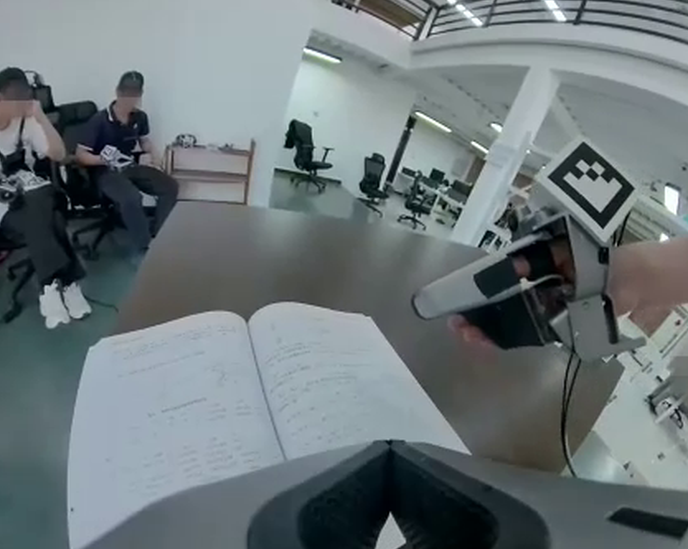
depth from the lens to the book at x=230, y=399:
0.20 m
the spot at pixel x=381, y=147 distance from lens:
5.77 m
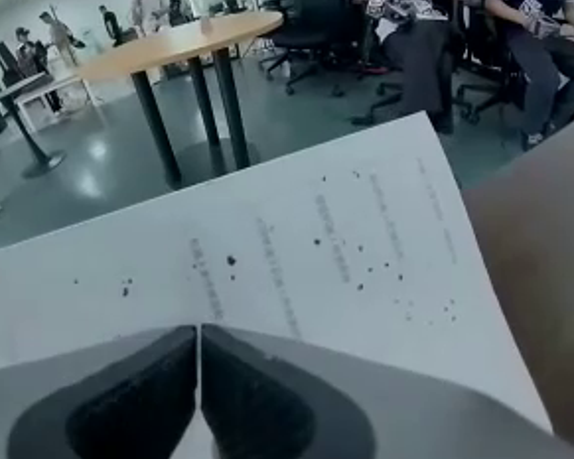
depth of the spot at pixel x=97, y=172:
1.85 m
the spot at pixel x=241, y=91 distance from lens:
2.53 m
